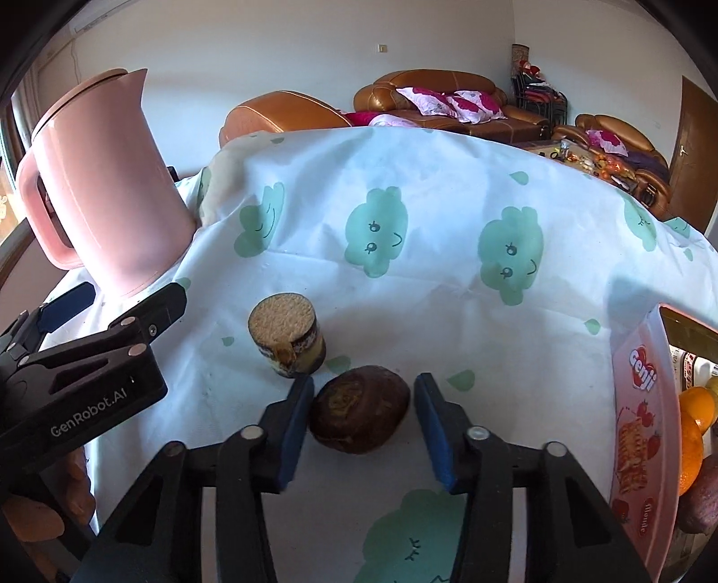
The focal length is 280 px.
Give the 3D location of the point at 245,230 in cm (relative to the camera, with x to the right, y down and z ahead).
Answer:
(-9.3, -6.3, 20.0)

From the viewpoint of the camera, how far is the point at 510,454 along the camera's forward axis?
0.203 feet

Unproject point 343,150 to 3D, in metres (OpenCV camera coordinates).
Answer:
(-0.014, -0.124, 0.191)

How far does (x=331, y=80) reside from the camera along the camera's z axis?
1741 millimetres

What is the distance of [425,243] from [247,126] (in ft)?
4.099

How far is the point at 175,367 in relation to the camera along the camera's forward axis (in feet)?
0.462

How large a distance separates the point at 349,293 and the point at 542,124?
3562mm

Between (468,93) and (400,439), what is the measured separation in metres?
3.068

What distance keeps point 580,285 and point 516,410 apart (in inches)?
4.01

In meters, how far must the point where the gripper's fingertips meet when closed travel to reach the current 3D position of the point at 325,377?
0.020

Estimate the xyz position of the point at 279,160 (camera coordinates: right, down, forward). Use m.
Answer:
(-0.069, -0.123, 0.198)

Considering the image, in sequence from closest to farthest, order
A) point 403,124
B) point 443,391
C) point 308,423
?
point 308,423 → point 443,391 → point 403,124

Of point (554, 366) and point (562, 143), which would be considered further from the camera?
point (562, 143)

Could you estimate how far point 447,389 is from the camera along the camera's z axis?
0.399 ft

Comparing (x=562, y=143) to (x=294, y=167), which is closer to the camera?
(x=294, y=167)

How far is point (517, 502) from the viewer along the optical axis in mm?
82

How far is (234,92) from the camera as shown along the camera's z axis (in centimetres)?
141.1

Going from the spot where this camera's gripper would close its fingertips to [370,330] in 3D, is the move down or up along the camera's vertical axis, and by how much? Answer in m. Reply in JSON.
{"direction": "up", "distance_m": 0.025}

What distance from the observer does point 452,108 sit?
1.729 metres

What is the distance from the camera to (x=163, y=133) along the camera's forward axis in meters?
1.295

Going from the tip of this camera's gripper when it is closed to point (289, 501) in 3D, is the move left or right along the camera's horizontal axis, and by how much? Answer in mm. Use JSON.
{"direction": "left", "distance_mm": 33}

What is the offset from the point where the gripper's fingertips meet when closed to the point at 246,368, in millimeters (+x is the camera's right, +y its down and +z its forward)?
(-65, -4, 11)

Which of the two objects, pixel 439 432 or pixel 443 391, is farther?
pixel 443 391

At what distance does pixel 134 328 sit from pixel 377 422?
0.337ft

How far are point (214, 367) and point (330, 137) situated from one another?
19.7cm

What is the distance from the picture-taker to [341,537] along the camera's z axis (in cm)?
8.3

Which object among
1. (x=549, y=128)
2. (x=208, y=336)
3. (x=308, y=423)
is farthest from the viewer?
(x=549, y=128)
